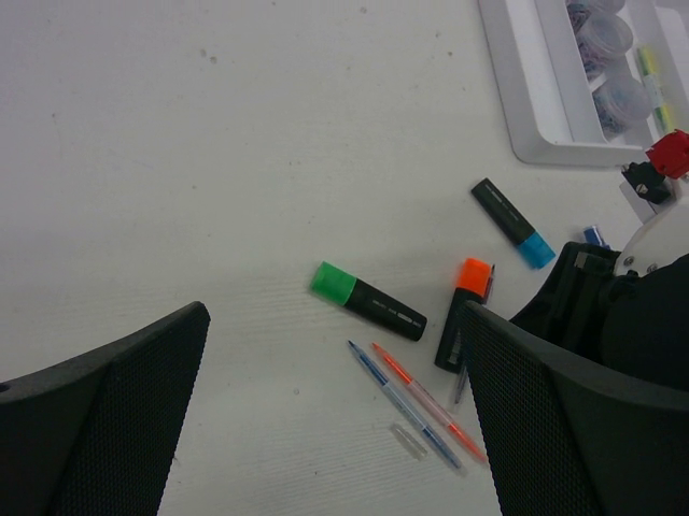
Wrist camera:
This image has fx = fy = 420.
Query: Which sits closer to the camera, the spot at (412, 310) or the spot at (69, 306), in this frame? Use a full sentence.
Result: Of the spot at (412, 310) and the spot at (69, 306), the camera is closer to the spot at (69, 306).
Query: Straight-line distance, the spot at (227, 261) to the spot at (297, 445)? Use a full sentence.
Result: The distance from the spot at (227, 261) to the spot at (297, 445) is 0.155 metres.
Query: Estimate the camera's range to the spot at (165, 455). Use a full sentence.
Result: In camera coordinates, the spot at (165, 455) has a depth of 0.112 metres.
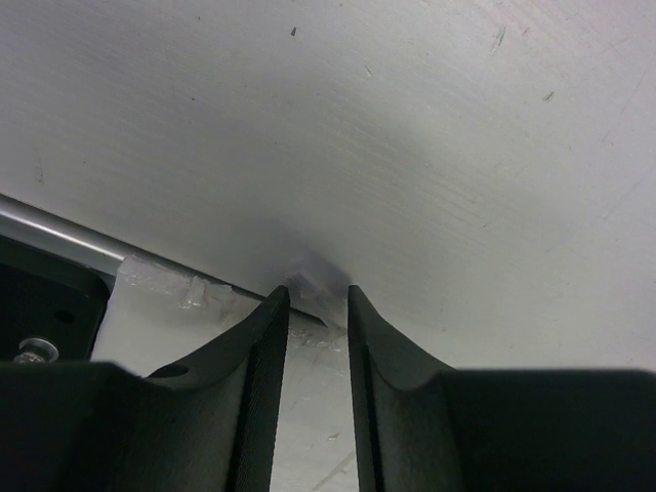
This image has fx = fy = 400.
Query: Which sits closer to the camera, the spot at (269, 115) or the spot at (619, 295), in this frame? Use a full sentence.
Result: Of the spot at (269, 115) and the spot at (619, 295), the camera is closer to the spot at (269, 115).
Query: Straight-line distance, the spot at (596, 180) to the spot at (278, 19)? Use a full sentence.
Result: The distance from the spot at (596, 180) to the spot at (278, 19) is 0.112 metres.
Query: Estimate the camera's range to the spot at (483, 39). Use a full sentence.
Result: In camera coordinates, the spot at (483, 39) has a depth of 0.108 metres.
